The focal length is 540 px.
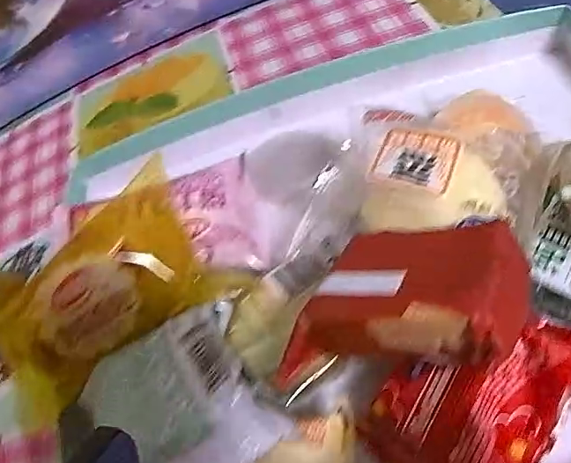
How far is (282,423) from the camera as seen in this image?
151mm

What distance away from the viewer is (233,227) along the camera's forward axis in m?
0.23

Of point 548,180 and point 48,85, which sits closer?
point 548,180

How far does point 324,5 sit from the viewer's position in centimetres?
35.1

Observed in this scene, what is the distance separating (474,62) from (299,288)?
16.4 centimetres

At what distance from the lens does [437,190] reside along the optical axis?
182 mm

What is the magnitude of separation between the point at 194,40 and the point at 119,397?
0.28 metres

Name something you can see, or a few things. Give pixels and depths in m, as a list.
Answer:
- red box (420, 304): 0.146 m
- yellow packet (94, 304): 0.182 m
- pale green packet (174, 393): 0.151 m
- red packet (482, 428): 0.146 m

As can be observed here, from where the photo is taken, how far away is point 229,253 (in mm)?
223

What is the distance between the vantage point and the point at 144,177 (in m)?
0.20

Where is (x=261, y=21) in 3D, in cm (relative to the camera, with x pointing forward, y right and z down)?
(36.2, -2.0, -14.8)

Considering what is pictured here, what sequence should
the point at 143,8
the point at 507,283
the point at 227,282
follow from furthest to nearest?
the point at 143,8, the point at 227,282, the point at 507,283

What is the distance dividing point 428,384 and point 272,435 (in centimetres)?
5.2

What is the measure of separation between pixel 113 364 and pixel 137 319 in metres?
0.02

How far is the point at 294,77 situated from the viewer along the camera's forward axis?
0.27 meters

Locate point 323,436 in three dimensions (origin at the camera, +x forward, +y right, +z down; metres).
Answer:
(0.163, 0.011, 0.065)

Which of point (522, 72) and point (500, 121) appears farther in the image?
point (522, 72)

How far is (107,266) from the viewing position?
0.18 meters
